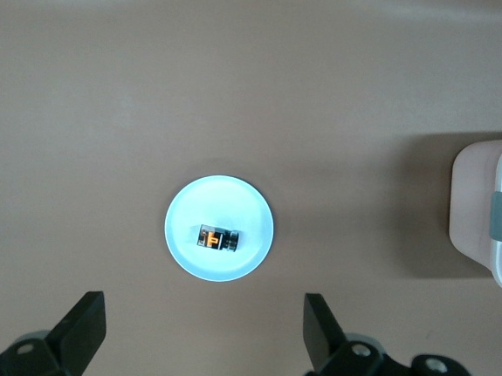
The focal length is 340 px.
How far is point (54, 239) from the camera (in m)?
0.60
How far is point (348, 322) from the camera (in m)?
0.61
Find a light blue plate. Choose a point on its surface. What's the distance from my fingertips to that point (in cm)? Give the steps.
Where the fingertips would meet: at (204, 312), depth: about 16.4 cm
Light blue plate: at (227, 202), depth: about 58.8 cm
Ahead = object depth - fingertip depth = 58.8 - 16.4 = 42.4 cm
Right of the fingertips: about 1.4 cm
Down from the fingertips: about -3.0 cm
Total distance = sqrt(ahead^2 + right^2 + down^2) = sqrt(42.4^2 + 1.4^2 + (-3.0)^2) = 42.5 cm
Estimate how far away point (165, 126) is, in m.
0.58
